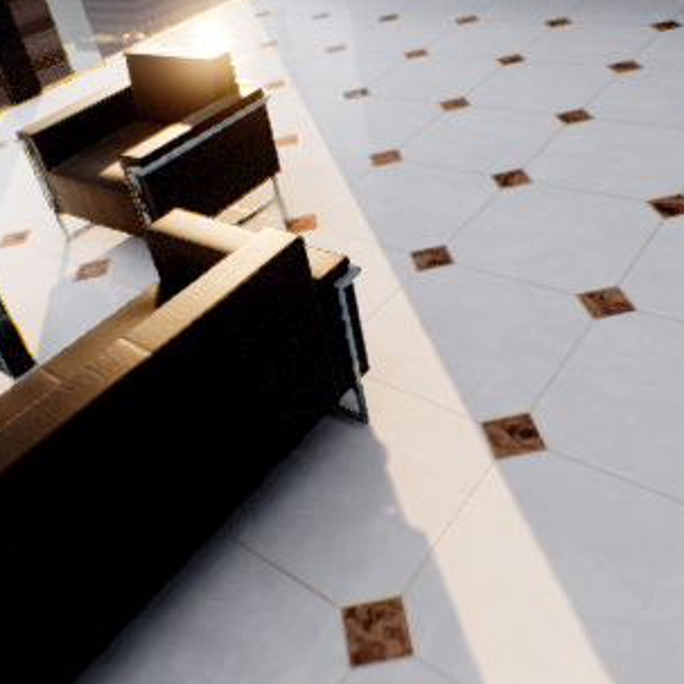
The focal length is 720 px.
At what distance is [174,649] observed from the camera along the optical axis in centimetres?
195

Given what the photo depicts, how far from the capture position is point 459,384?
2.52 m

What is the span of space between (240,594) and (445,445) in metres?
0.76

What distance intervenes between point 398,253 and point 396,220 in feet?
0.98

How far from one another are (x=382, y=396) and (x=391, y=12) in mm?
4744

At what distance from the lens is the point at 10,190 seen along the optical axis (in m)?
4.49

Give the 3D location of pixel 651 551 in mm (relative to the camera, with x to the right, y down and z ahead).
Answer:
(795, 532, 1951)

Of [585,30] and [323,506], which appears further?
[585,30]

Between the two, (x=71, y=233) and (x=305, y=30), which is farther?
(x=305, y=30)

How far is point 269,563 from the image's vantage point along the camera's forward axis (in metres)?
2.10

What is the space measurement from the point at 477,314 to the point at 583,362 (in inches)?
17.7

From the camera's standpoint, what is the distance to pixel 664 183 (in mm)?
3285

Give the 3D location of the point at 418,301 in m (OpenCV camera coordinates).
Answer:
(0.31, -0.17, 2.91)

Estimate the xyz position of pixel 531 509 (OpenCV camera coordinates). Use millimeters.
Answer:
(531, 460, 2104)

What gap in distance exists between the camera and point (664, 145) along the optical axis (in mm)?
3552

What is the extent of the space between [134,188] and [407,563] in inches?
77.2

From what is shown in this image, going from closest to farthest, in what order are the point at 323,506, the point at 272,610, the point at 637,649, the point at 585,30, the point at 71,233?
1. the point at 637,649
2. the point at 272,610
3. the point at 323,506
4. the point at 71,233
5. the point at 585,30

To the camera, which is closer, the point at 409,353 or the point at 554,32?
the point at 409,353

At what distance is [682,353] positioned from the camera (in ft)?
8.10

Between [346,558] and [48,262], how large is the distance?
7.99ft

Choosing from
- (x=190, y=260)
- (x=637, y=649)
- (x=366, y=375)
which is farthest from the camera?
(x=366, y=375)

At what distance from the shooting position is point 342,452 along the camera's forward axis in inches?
93.3

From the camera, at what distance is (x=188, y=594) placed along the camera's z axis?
2065 mm
